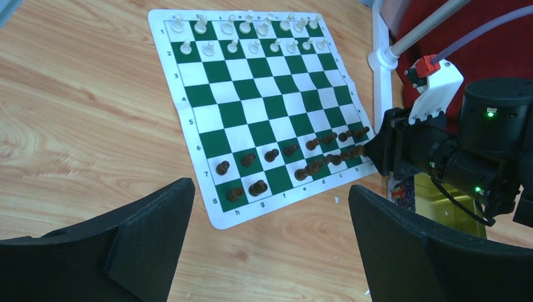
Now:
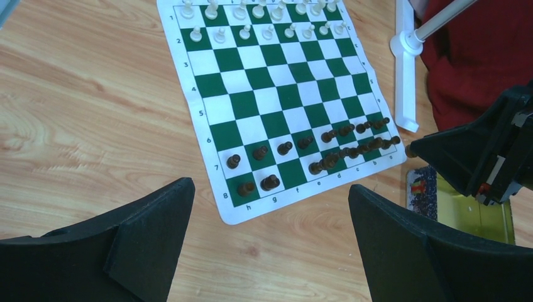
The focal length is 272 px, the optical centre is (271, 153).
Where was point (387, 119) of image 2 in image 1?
[367, 128]
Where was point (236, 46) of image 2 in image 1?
[224, 59]
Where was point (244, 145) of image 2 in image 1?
[232, 153]
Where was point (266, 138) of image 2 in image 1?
[254, 146]
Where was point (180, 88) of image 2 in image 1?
[171, 98]
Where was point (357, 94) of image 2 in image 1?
[339, 105]
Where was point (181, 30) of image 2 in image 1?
[172, 43]
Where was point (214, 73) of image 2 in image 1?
[203, 84]
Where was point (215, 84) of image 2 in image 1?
[204, 94]
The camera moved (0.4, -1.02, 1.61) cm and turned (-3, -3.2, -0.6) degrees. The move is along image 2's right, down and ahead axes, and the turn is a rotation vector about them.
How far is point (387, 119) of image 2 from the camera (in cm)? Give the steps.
Match in image 1: (367, 128)
Lens distortion: small
Without the rotation = (367, 128) rotated by (3, 3.2, 0.6) degrees = (385, 114)
Parallax in y = 114 - 119 = -5 px, too small to triangulate
Depth by eye ≈ 43.5 cm
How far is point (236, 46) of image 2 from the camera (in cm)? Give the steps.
Match in image 1: (224, 59)
Lens distortion: small
Without the rotation = (224, 59) rotated by (3, 3.2, 0.6) degrees = (240, 43)
Parallax in x = 240 - 236 = 4 px, too small to triangulate
Depth by eye ≈ 40.0 cm
